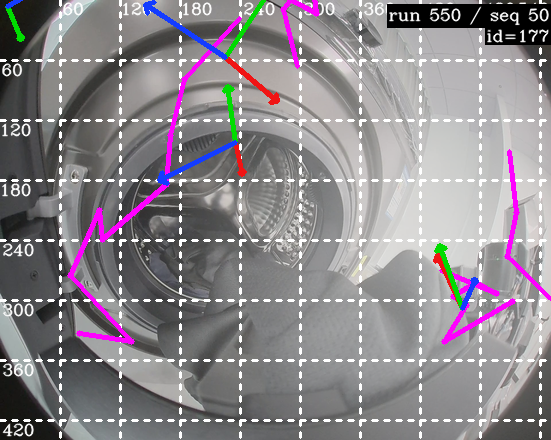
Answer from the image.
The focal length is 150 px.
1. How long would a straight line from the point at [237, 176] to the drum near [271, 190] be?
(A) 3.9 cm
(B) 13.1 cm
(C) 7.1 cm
B
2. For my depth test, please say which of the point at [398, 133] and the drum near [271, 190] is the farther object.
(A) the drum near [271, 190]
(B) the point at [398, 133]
A
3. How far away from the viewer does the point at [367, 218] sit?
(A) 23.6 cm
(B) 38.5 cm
A
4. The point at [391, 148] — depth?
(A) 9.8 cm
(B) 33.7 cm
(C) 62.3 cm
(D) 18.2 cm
D
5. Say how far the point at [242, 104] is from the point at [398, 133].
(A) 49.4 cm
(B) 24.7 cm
B
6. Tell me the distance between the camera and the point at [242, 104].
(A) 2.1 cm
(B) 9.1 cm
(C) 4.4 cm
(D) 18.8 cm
B
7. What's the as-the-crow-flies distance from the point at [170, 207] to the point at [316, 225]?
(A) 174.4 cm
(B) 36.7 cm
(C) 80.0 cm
B
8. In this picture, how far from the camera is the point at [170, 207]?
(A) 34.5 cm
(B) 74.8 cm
A
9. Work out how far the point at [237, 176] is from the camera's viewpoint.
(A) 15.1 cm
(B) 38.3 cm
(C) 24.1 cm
B
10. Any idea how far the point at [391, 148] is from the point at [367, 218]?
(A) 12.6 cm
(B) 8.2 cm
A
